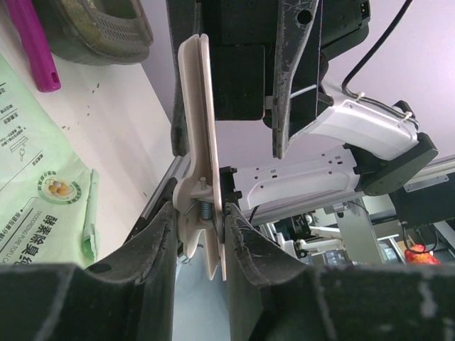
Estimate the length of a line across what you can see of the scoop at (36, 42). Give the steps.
True size ≈ 2.9 cm
Opposite edges: (23, 48), (46, 39)
Apparent size = √((46 − 23)² + (48 − 39)²) = 25 px
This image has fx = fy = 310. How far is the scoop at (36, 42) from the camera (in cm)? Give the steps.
Depth = focal length × true size ÷ apparent size = 310 × 2.9 ÷ 25 = 36.0 cm
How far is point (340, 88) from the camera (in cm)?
36.9
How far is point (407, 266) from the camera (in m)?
0.034
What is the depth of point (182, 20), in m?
0.183
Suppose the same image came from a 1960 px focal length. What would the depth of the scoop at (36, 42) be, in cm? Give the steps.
Depth = focal length × true size ÷ apparent size = 1960 × 2.9 ÷ 25 = 227.4 cm
